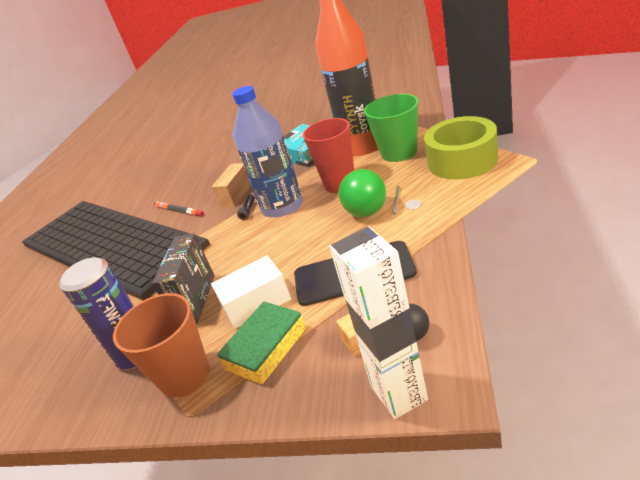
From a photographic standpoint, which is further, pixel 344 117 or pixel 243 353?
pixel 344 117

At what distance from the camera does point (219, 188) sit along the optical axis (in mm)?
866

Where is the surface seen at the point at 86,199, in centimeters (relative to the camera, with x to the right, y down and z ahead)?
(-45.4, -7.9, 104.7)

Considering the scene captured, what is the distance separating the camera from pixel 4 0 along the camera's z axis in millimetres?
3747

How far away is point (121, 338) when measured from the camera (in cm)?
55.6

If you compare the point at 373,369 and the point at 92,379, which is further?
the point at 92,379

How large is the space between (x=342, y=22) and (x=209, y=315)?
46.7cm

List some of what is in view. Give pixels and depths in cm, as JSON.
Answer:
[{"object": "cup", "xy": [394, 129], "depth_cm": 82.2}, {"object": "bottle", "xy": [265, 156], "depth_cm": 76.1}]

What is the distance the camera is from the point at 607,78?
9.352 ft

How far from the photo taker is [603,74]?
289.8 centimetres

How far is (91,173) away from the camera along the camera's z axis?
1146 millimetres

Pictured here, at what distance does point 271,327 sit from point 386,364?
175 millimetres

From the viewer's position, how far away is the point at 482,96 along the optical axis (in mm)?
2541

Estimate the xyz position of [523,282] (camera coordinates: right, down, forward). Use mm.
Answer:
(692, 145, 1834)

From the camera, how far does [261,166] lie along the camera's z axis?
769 mm

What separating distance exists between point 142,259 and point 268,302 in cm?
24.5

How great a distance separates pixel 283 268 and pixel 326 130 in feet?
0.80

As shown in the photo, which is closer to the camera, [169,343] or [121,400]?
[169,343]
